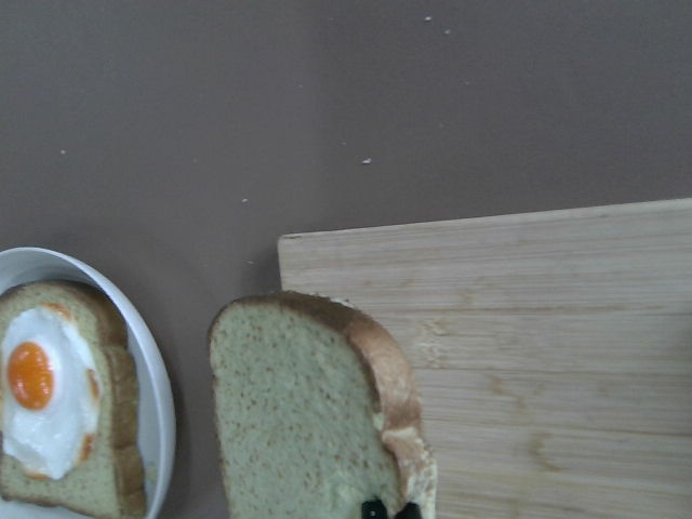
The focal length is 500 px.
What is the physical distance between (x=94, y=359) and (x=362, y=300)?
0.555 ft

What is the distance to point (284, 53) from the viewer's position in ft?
0.847

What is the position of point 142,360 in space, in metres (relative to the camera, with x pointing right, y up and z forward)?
(-0.123, -0.062, 0.301)

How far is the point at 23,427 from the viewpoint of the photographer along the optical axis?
0.299m

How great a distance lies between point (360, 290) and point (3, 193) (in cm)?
27.7

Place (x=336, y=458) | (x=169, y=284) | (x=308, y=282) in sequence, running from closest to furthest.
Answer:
(x=336, y=458) → (x=308, y=282) → (x=169, y=284)

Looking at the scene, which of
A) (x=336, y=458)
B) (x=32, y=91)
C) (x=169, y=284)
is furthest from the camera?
(x=32, y=91)

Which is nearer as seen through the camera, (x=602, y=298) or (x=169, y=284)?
(x=602, y=298)

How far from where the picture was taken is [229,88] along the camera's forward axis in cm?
27.2

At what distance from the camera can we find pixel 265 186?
26.7cm

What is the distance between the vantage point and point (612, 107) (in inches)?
8.00

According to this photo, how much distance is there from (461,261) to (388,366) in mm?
89

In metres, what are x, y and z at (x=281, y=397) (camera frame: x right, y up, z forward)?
(-0.021, -0.044, 0.158)

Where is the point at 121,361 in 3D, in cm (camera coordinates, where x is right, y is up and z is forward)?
(-13.2, -6.1, 29.3)

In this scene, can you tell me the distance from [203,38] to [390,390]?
9.08 inches

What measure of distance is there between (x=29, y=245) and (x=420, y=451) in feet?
1.041

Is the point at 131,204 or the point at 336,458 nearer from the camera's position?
the point at 336,458

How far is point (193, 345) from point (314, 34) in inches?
7.21

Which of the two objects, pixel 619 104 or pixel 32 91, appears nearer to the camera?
pixel 619 104

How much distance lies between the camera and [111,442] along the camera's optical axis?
0.289 m

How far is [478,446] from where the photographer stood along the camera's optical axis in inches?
8.43

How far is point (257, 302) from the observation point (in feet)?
0.542

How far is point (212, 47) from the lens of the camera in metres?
0.275
